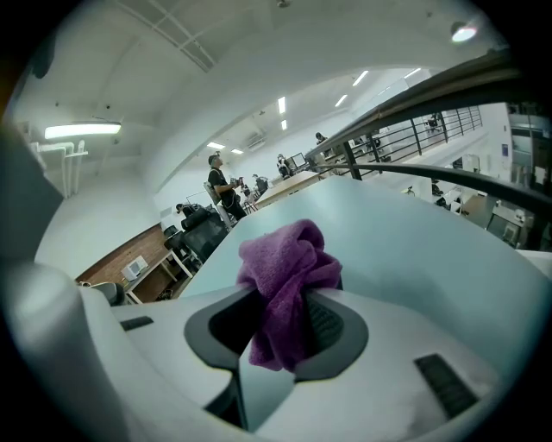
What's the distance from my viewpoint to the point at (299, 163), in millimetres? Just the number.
4459
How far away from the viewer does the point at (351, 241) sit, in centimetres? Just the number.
26.4
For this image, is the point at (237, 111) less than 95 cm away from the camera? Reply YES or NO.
NO
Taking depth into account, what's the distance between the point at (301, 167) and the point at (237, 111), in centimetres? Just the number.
302.3
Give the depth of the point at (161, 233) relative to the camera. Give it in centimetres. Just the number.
275.9
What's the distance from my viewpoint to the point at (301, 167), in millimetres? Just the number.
4446
